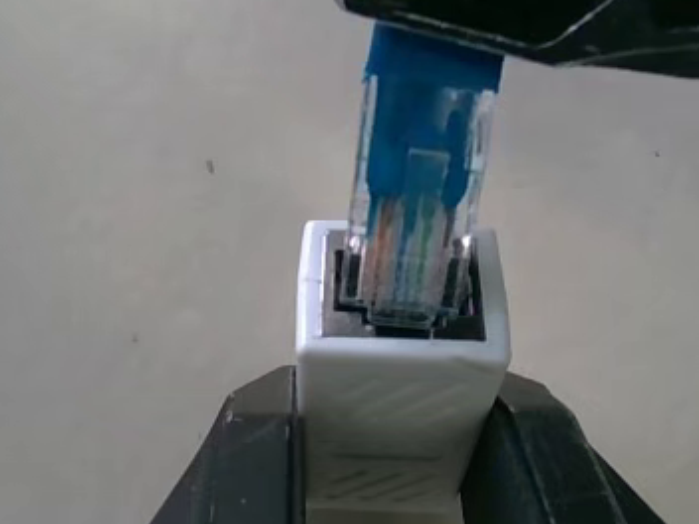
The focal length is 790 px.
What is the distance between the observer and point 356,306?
8.0cm

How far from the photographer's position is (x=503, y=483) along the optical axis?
0.248 ft

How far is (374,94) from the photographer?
0.238 feet

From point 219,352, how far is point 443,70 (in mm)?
55

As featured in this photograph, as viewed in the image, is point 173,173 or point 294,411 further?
point 173,173

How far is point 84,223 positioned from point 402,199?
6.1 cm

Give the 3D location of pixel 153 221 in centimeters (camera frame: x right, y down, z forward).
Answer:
(-3.0, -0.6, 11.8)

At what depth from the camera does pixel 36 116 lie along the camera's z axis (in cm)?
12.4

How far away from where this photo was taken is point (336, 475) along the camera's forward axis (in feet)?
0.292

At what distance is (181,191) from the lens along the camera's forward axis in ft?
0.398

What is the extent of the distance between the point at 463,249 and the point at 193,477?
3.4 cm

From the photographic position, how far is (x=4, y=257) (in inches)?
4.42

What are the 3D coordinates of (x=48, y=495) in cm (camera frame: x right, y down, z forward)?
(-3.9, 3.0, 9.8)

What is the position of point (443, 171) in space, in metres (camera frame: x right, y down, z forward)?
(0.009, -0.008, 0.074)

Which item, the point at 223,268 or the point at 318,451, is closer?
the point at 318,451

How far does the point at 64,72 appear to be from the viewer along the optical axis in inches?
5.06

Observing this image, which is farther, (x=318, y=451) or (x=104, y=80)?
(x=104, y=80)

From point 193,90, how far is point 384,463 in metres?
0.072

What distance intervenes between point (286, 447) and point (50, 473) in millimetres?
42

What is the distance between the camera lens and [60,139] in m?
0.123

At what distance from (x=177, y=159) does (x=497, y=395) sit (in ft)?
0.220
